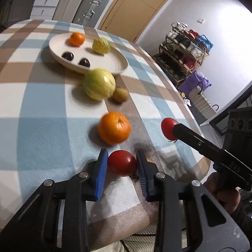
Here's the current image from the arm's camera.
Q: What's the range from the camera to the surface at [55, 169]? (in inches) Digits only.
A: 4.1
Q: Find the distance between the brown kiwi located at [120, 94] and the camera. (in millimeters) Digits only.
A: 196
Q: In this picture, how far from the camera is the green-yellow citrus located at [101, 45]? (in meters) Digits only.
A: 0.249
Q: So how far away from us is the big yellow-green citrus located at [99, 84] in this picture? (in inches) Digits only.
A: 6.1
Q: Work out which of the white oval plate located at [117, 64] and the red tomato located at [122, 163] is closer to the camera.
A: red tomato
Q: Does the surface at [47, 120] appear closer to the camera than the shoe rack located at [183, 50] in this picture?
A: Yes
